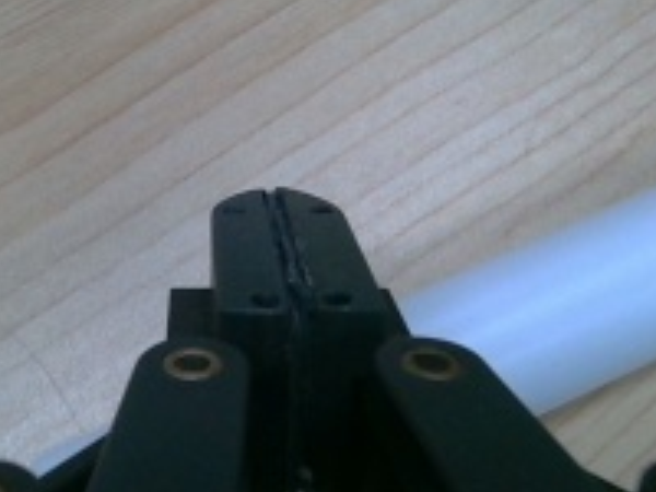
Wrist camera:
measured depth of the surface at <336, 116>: 5.7 inches
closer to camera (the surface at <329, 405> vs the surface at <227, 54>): the surface at <329, 405>
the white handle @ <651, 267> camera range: 5.2 inches
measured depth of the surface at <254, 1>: 6.0 inches
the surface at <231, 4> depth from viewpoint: 5.9 inches
